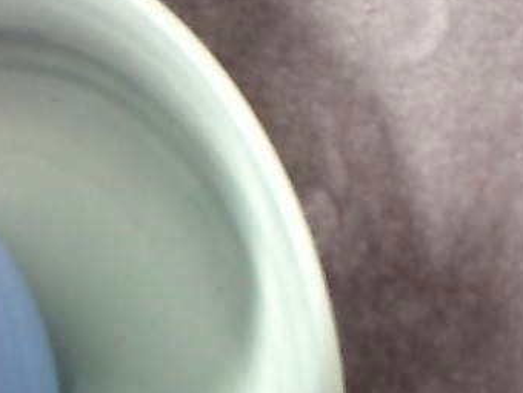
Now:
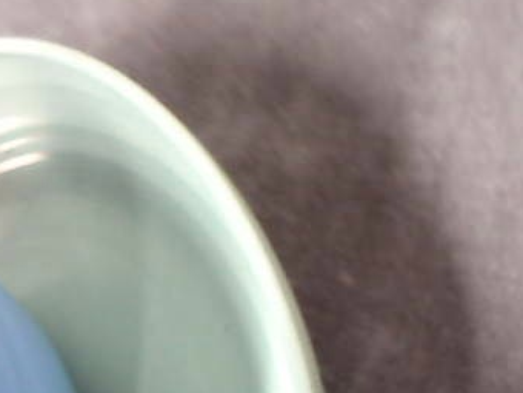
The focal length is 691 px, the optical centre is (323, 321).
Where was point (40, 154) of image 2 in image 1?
out of view
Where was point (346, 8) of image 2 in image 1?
out of view
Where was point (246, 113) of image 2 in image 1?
out of view
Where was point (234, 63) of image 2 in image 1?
out of view
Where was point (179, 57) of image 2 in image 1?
out of view
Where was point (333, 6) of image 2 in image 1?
out of view
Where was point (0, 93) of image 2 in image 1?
out of view
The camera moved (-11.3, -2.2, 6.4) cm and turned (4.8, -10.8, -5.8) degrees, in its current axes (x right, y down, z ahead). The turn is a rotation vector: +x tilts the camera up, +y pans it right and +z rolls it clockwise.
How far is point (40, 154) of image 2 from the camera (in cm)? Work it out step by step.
Same point in image 1: out of view, so can't triangulate
Estimated depth ~ 16.1 cm
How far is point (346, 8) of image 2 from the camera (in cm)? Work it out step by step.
Same point in image 1: out of view, so can't triangulate
Estimated depth ~ 16.6 cm
